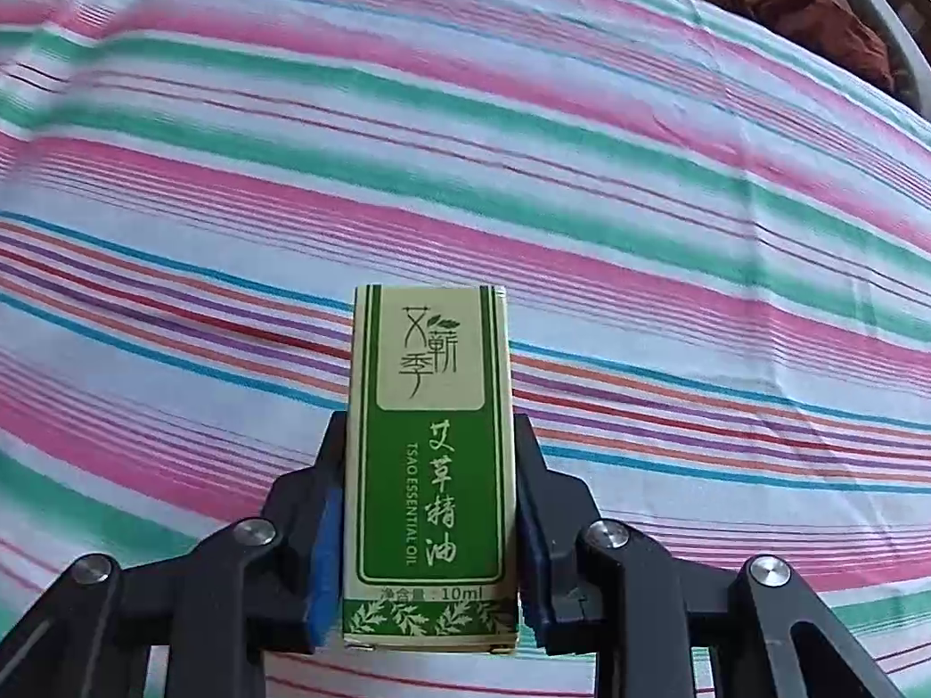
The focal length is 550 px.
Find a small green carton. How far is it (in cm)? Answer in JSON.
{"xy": [431, 580], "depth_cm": 8.4}
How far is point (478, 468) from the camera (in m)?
0.093
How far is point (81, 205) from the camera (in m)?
0.168
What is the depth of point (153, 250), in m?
0.165
